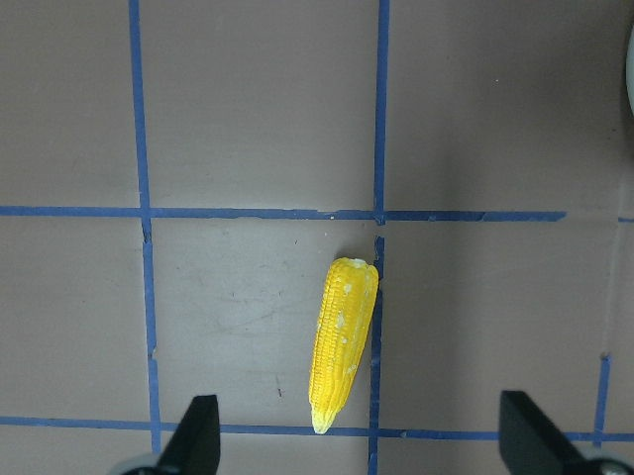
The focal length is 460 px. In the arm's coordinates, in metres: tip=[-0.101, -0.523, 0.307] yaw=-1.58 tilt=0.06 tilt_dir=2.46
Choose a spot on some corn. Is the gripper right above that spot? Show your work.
Corn: at (351, 286)
Spot straight below the gripper: (343, 247)
Error right in the image ≈ 0.006 m
Error up in the image ≈ -0.030 m
Image right, in the arm's axes = (cos(yaw), sin(yaw)) = (cos(-1.58), sin(-1.58)) = (-0.009, -1.000)
Image up, in the arm's axes = (-sin(yaw), cos(yaw)) = (1.000, -0.009)
Move = error right × image right + error up × image up = 0.006 × (-0.009, -1.000) + (-0.030) × (1.000, -0.009) = (-0.030, -0.006) m
New position = tip + move = (-0.101, -0.523) + (-0.030, -0.006) = (-0.131, -0.529) m
Distance to move = √((-0.030)² + (-0.006)²) = 0.031 m
Lined up (within 0.02 m)? 0.031 ≥ 0.02, so no
